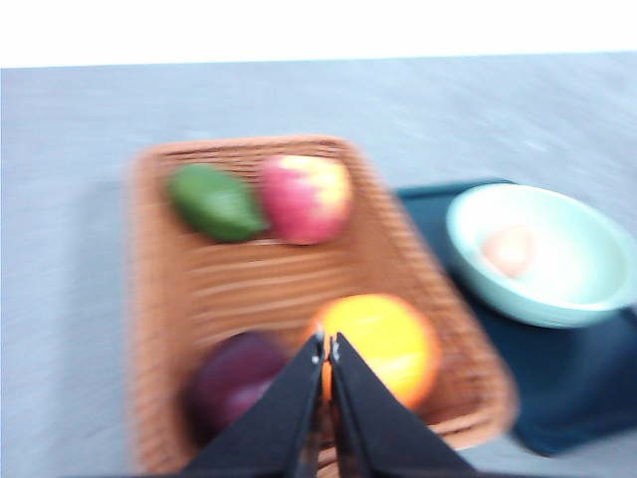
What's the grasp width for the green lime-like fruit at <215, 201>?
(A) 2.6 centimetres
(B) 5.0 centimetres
(B) 5.0 centimetres
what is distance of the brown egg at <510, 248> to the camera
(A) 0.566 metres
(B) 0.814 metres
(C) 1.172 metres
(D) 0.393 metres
(D) 0.393 metres
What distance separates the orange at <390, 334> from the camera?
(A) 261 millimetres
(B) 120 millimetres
(A) 261 millimetres
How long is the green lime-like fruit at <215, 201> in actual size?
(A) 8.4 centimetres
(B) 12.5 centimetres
(A) 8.4 centimetres
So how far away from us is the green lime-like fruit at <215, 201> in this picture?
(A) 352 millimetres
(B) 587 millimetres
(A) 352 millimetres
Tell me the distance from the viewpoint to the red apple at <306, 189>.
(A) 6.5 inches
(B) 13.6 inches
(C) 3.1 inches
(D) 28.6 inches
(B) 13.6 inches
